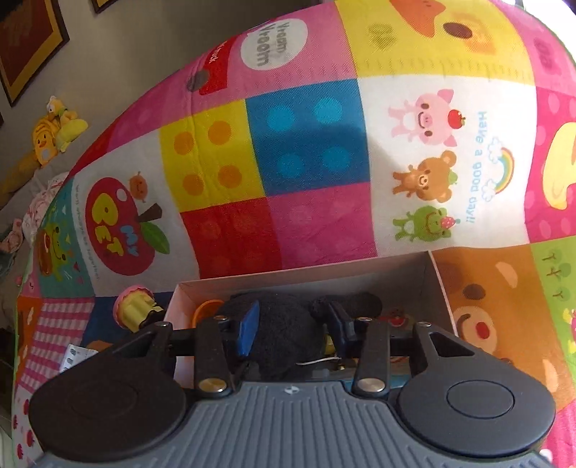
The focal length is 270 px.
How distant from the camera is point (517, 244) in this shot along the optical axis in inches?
9.19

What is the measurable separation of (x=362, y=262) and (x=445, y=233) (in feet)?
0.47

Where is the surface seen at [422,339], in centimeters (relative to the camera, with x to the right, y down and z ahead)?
(4.2, 3.1, 7.5)

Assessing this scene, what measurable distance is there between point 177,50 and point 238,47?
2.896ft

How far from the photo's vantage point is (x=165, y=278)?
0.30 m

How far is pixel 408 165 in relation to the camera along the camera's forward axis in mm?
223

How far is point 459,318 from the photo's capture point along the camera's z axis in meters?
0.18

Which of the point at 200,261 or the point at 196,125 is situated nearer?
the point at 196,125

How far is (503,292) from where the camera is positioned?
19.3 cm

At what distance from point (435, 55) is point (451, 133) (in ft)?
0.25

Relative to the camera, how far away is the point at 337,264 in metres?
0.17

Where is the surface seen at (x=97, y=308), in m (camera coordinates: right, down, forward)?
(-0.284, 0.096, 0.310)

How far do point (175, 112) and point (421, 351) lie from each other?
0.28m

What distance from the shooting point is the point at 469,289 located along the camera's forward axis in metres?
0.20

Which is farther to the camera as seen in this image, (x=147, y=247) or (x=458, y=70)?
(x=147, y=247)

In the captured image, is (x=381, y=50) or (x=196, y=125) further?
(x=196, y=125)

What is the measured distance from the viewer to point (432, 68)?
0.576 feet

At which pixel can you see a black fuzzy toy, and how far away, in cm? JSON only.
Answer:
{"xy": [284, 324], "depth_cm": 16.1}
